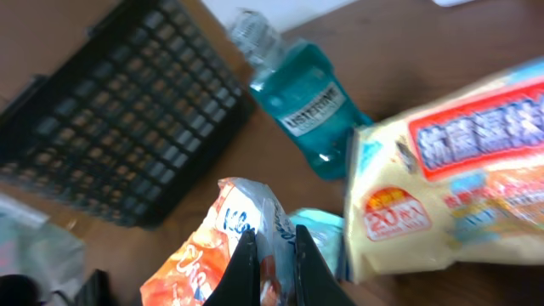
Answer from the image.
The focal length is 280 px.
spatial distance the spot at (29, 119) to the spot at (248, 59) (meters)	0.337
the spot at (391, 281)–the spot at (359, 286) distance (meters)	0.024
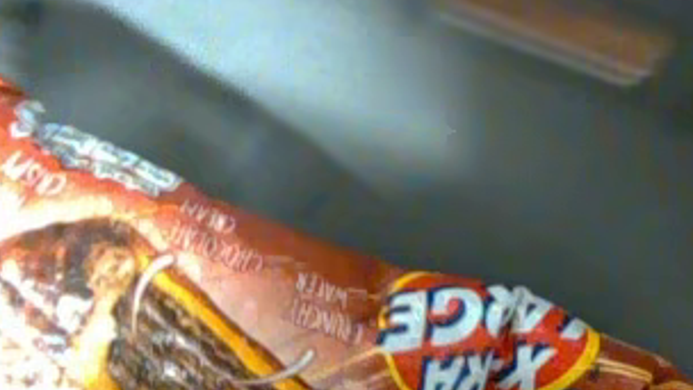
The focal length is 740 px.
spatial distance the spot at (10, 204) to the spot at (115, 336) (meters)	0.026
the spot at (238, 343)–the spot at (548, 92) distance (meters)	0.072
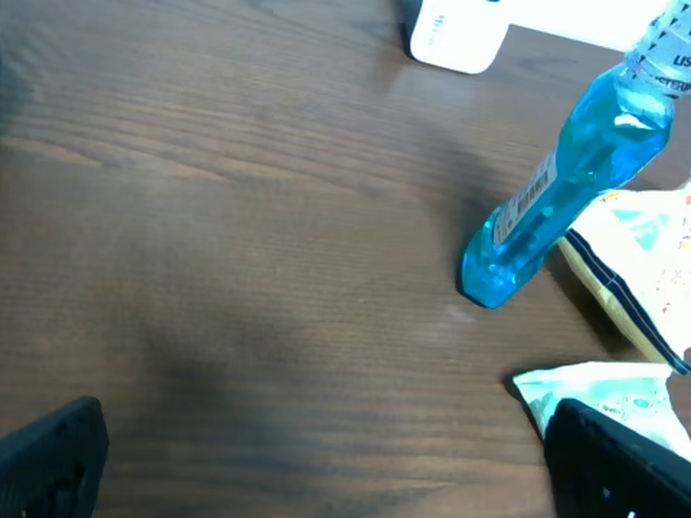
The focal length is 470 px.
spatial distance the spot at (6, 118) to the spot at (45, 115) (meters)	0.020
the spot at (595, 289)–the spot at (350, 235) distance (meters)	0.148
